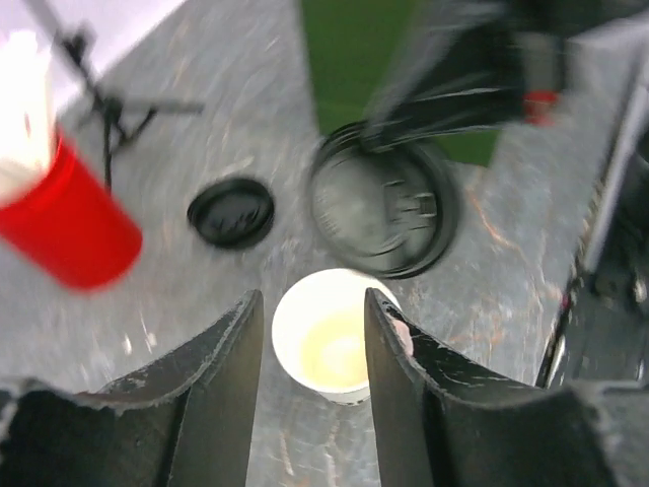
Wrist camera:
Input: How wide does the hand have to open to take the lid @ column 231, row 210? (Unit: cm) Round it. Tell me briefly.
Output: About 9 cm, judging by the image.
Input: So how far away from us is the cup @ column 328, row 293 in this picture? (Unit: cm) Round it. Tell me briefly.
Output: 33 cm or so.
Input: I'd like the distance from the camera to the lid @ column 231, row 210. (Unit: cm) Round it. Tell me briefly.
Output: That's 48 cm.
